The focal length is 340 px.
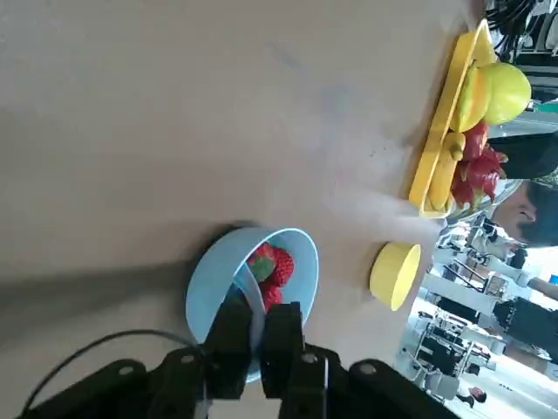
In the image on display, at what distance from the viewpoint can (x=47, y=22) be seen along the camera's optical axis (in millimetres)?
139

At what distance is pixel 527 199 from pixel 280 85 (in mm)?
1139

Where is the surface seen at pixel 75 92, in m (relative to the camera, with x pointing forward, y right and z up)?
(0.154, -0.095, 0.055)

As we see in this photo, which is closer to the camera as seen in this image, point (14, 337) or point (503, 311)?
point (14, 337)

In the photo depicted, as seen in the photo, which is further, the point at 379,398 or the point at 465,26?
the point at 465,26

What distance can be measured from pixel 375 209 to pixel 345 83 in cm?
21.6

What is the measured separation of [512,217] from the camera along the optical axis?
3.613 ft

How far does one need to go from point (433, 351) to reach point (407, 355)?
0.582m

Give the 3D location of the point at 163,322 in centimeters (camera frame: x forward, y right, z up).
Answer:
(23.8, -8.4, -7.7)

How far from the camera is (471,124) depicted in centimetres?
55.6

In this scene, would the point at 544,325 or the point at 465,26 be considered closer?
the point at 465,26

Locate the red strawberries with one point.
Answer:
(276, 266)

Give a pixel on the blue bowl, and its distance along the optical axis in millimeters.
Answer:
(205,281), 222 millimeters

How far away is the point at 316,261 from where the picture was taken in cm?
28.4

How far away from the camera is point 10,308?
16.0 cm

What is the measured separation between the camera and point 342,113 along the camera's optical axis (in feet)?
1.115

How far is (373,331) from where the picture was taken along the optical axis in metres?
0.685

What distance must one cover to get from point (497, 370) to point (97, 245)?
7673 millimetres

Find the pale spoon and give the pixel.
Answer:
[254,301]

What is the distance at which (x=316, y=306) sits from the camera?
1.411 feet
